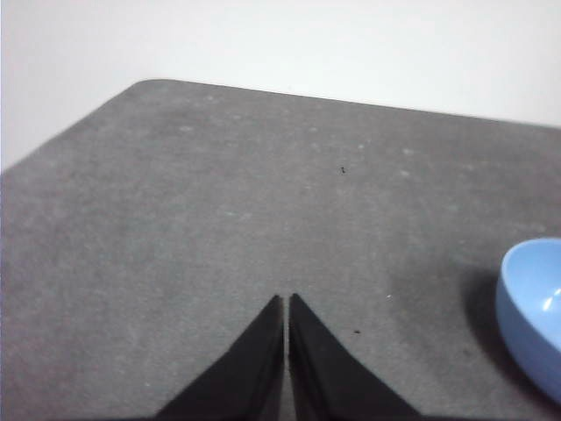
If you want to line up with the blue bowl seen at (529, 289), is it a left or a right move?
Answer: Right.
